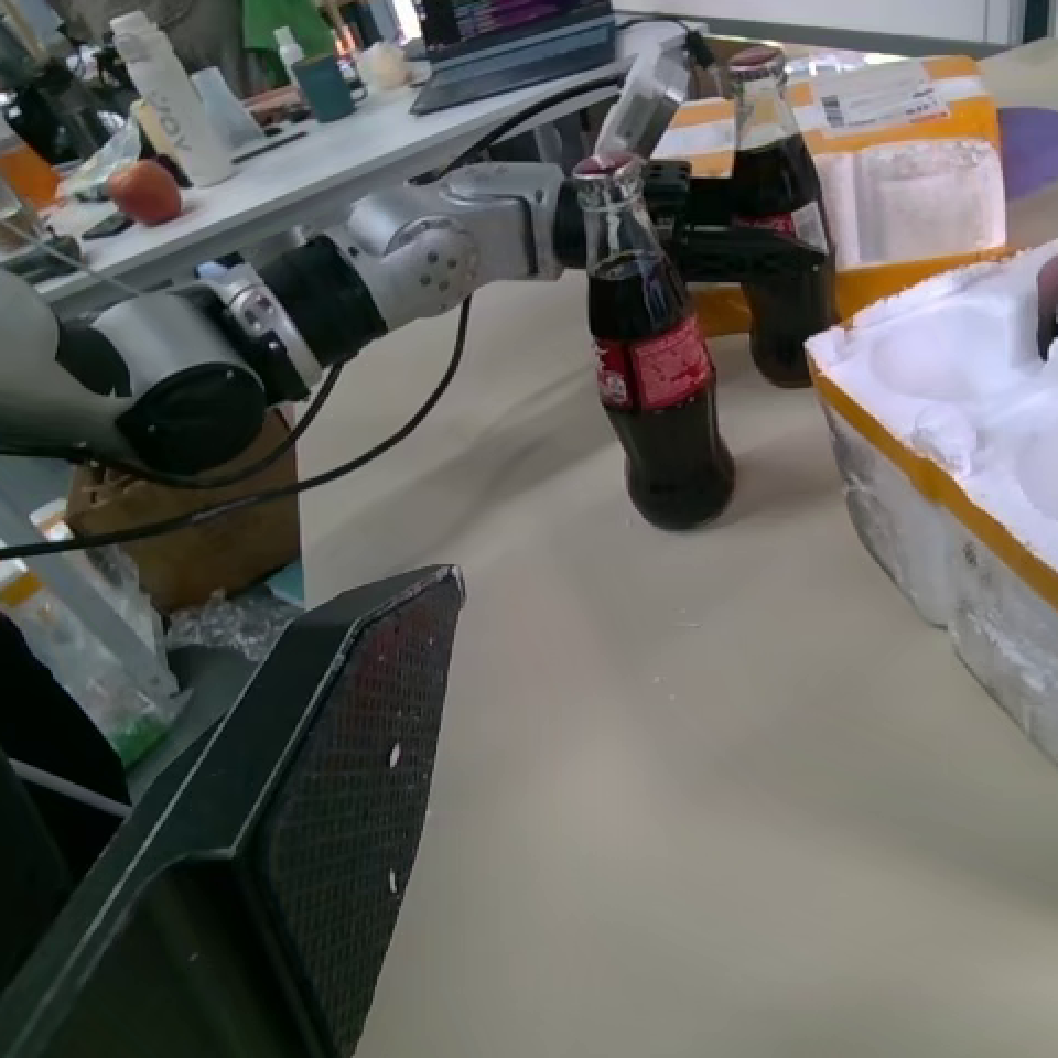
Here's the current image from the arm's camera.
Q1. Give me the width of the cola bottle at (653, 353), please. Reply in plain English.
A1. Edge to edge, the cola bottle at (653, 353) spans 0.047 m.

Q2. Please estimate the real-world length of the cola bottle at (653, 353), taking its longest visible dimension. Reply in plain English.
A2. Taking its longest dimension, the cola bottle at (653, 353) measures about 0.169 m.

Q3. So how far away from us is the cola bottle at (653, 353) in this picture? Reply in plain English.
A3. The distance from the camera to the cola bottle at (653, 353) is 0.371 m.

